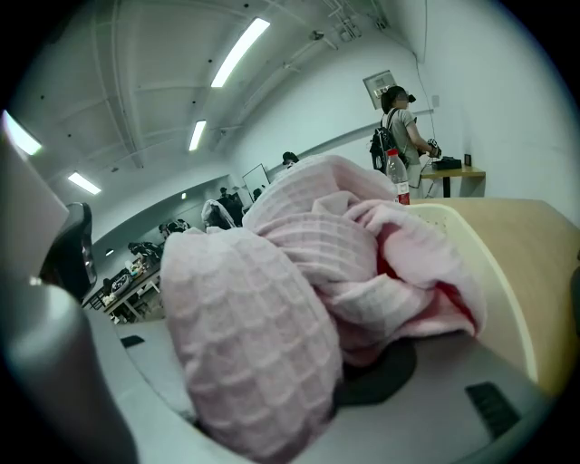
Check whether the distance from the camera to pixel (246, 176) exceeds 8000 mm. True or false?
false

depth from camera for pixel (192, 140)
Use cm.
240.6 cm

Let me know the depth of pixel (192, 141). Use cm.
243.3 cm

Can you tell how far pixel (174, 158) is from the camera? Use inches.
123.7 in

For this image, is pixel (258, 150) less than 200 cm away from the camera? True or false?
false

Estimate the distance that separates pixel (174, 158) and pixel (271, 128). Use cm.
317.4 cm

